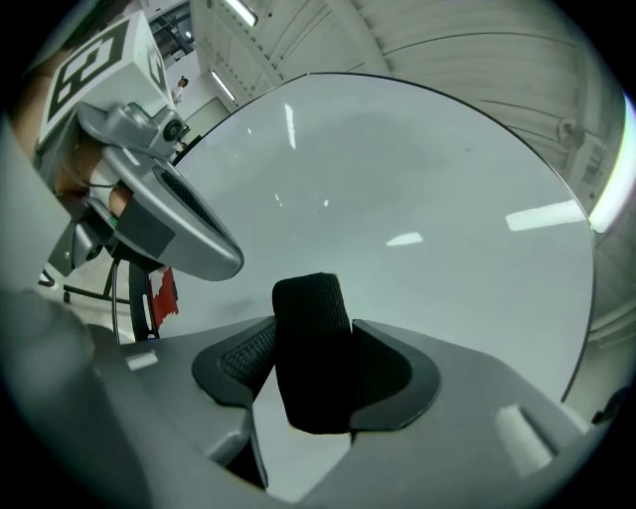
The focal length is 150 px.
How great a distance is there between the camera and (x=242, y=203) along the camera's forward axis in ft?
0.66

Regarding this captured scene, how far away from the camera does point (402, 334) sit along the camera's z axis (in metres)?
0.06

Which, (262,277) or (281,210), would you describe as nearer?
(262,277)

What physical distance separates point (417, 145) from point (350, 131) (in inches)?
4.15

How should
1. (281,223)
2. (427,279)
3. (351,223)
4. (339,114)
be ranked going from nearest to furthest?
(427,279) → (351,223) → (281,223) → (339,114)

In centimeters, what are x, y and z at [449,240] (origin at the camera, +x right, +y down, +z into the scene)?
(13.1, -1.3, 12.2)

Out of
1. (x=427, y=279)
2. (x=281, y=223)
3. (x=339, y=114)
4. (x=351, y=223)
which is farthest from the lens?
(x=339, y=114)

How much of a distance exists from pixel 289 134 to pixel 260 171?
97mm

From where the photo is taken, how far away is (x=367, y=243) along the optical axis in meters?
0.14

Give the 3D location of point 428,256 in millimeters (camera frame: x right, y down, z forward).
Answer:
(104, 4, 124)

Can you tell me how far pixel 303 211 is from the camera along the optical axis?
0.565 ft

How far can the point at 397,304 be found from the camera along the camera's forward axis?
0.12 metres

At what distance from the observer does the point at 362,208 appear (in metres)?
0.15

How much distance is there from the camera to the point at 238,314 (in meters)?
0.15

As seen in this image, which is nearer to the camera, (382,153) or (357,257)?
(357,257)

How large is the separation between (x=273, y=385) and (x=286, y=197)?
0.21 m

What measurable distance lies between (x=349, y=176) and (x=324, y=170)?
0.04 meters

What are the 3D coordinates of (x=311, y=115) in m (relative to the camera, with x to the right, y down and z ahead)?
(-0.015, -0.275, 0.240)

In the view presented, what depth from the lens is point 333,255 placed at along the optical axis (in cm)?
14.7

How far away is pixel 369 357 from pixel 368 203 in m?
0.14

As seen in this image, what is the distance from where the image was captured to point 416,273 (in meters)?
0.12

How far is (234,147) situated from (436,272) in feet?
1.39

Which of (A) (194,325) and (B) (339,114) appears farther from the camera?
(B) (339,114)
